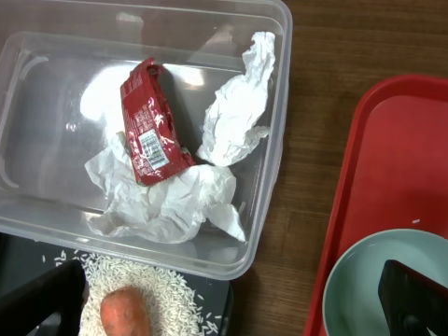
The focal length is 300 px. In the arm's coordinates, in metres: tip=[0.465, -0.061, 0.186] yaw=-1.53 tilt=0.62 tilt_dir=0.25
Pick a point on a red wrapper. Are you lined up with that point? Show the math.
Red wrapper: pixel (161, 159)
Going straight down, the gripper lands at: (254, 246)
Gap right in the image ≈ -0.085 m
Gap up in the image ≈ 0.066 m
Image right, in the arm's axes = (cos(yaw), sin(yaw)) = (cos(-1.53), sin(-1.53)) = (0.041, -0.999)
Image up, in the arm's axes = (-sin(yaw), cos(yaw)) = (0.999, 0.041)
Move = gap right × image right + gap up × image up = -0.085 × (0.041, -0.999) + 0.066 × (0.999, 0.041) = (0.062, 0.088) m
New position = tip + move = (0.465, -0.061) + (0.062, 0.088) = (0.527, 0.027) m
Distance to move = √(0.062² + 0.088²) = 0.108 m
Lined up (within 0.02 m)? 0.108 ≥ 0.02, so no
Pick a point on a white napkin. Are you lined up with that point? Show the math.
White napkin: pixel (230, 136)
Going straight down, the gripper lands at: (254, 246)
Gap right in the image ≈ -0.026 m
Gap up in the image ≈ 0.083 m
Image right, in the arm's axes = (cos(yaw), sin(yaw)) = (cos(-1.53), sin(-1.53)) = (0.041, -0.999)
Image up, in the arm's axes = (-sin(yaw), cos(yaw)) = (0.999, 0.041)
Move = gap right × image right + gap up × image up = -0.026 × (0.041, -0.999) + 0.083 × (0.999, 0.041) = (0.082, 0.029) m
New position = tip + move = (0.465, -0.061) + (0.082, 0.029) = (0.547, -0.032) m
Distance to move = √(0.082² + 0.029²) = 0.087 m
Lined up (within 0.02 m)? 0.087 ≥ 0.02, so no
